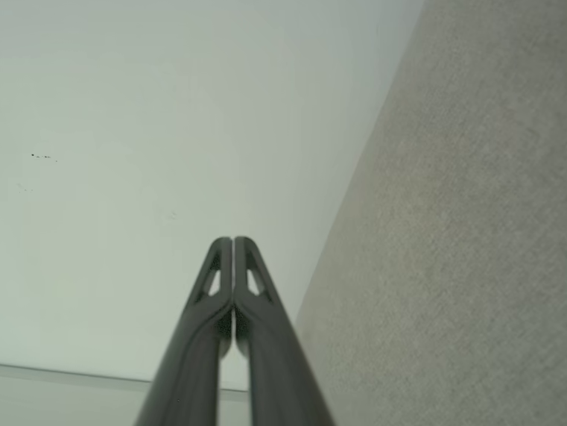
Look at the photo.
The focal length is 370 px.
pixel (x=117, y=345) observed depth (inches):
36
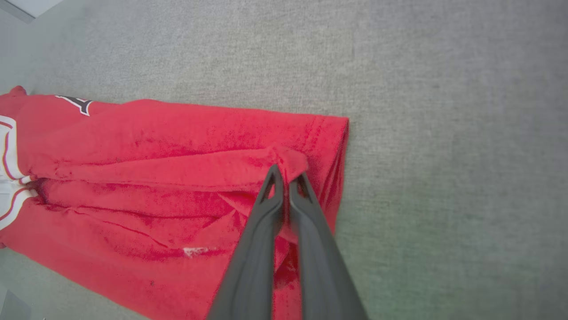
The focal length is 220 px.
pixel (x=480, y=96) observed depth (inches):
4
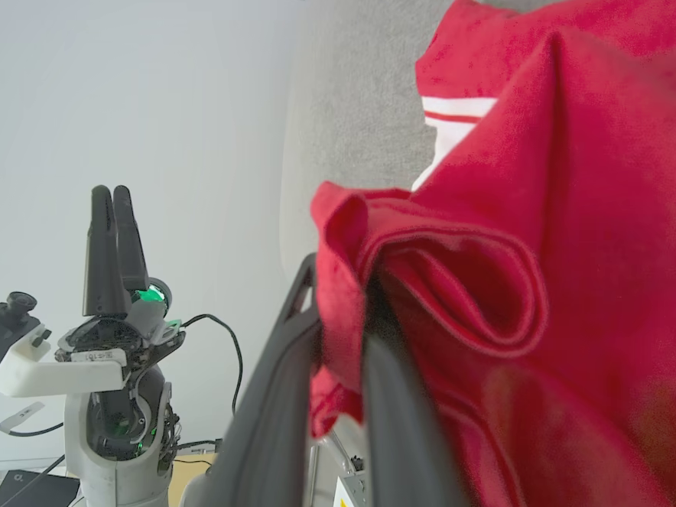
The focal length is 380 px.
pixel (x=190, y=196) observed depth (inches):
28
